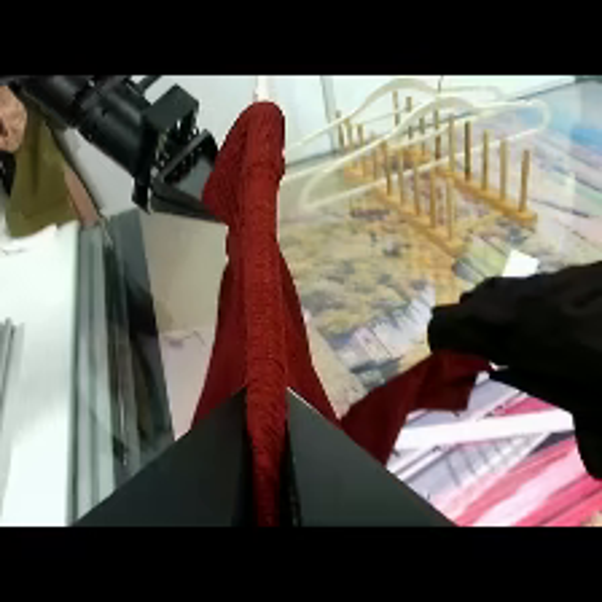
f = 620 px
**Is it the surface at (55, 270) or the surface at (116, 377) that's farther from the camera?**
the surface at (55, 270)

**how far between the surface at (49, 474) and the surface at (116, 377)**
roughly 15.4 centimetres

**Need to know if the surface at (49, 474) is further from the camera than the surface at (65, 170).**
no

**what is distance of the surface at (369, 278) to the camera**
roughly 79.5 centimetres

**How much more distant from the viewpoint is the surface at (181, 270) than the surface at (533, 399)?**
roughly 35.6 centimetres

